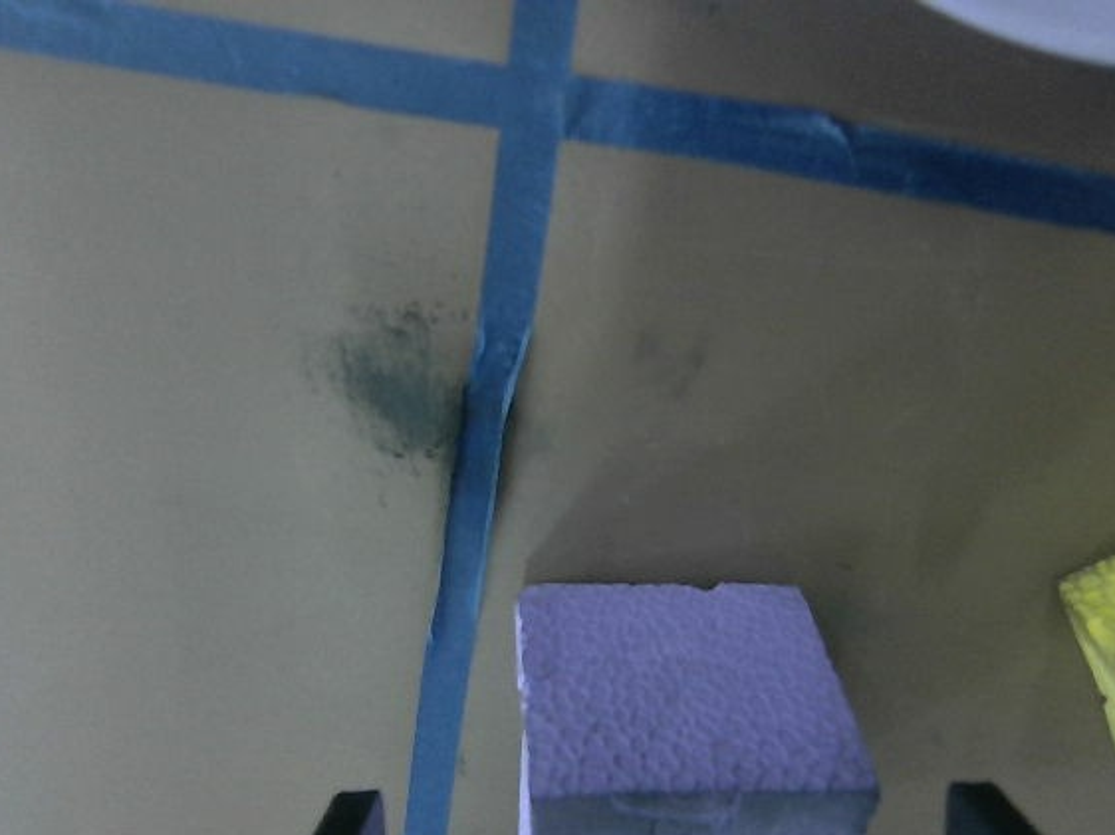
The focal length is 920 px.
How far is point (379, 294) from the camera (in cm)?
16.3
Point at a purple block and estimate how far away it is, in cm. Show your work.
Location: (691, 762)
Endpoints: (522, 768), (871, 768)
Apparent span = 871 - 522 = 349 px
Physical span ~ 5.6 cm
Depth = focal length * physical span / apparent span = 920 * 5.6 / 349 = 14.8 cm
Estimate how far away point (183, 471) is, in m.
0.177
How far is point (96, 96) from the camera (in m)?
0.148
